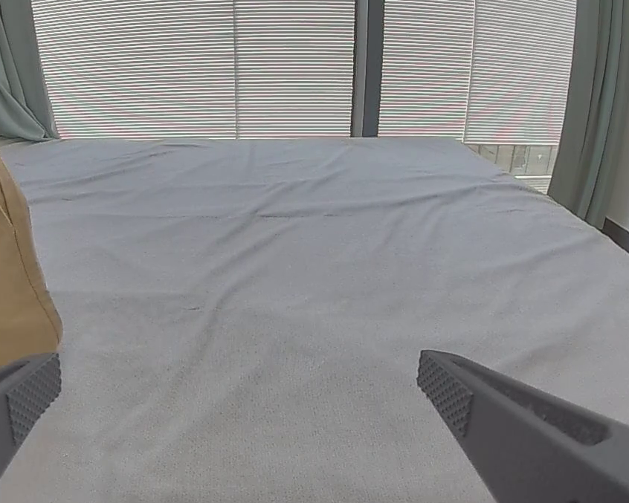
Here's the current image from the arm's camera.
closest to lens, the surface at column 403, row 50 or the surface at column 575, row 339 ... surface at column 575, row 339
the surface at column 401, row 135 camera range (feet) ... 5
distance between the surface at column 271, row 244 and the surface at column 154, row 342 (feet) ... 1
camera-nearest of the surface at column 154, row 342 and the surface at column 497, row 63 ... surface at column 154, row 342
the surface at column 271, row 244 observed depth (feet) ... 2
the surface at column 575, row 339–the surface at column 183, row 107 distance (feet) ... 5
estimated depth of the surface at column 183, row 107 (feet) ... 5
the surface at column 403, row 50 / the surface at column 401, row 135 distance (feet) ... 1
